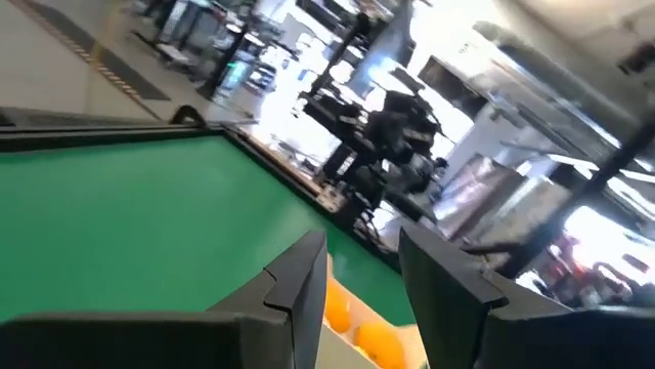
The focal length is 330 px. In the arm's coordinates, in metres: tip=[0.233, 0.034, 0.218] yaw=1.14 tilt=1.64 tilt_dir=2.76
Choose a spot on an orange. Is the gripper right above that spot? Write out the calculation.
Orange: pixel (376, 337)
Where the gripper would land: below the picture
Offset right in the picture ≈ 0.174 m
Offset up in the picture ≈ 0.239 m
Picture right, in the arm's axes = (cos(yaw), sin(yaw)) = (cos(1.14), sin(1.14)) = (0.418, 0.909)
Picture up, in the arm's axes = (-sin(yaw), cos(yaw)) = (-0.909, 0.418)
Move = offset right × picture right + offset up × picture up = 0.174 × (0.418, 0.909) + 0.239 × (-0.909, 0.418) = (-0.145, 0.258) m
Goal = tip + move = (0.233, 0.034) + (-0.145, 0.258) = (0.088, 0.292) m
Length of the move = √((-0.145)² + 0.258²) = 0.296 m
Lined up (within 0.02 m)? 0.296 ≥ 0.02, so no
